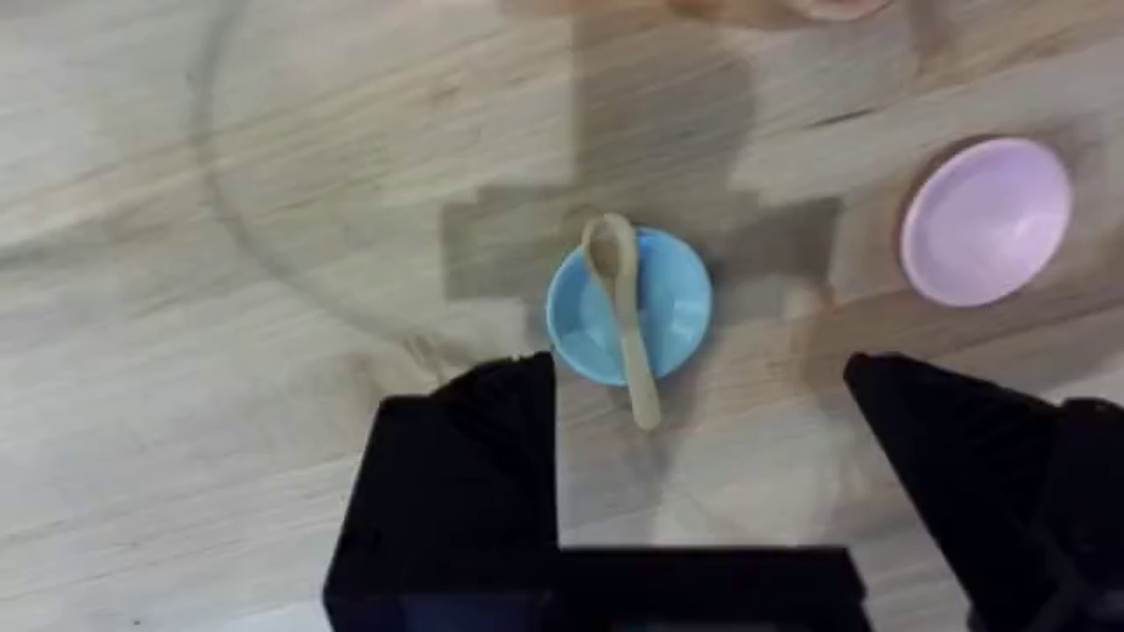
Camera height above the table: 29 cm
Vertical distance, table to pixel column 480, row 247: 0 cm
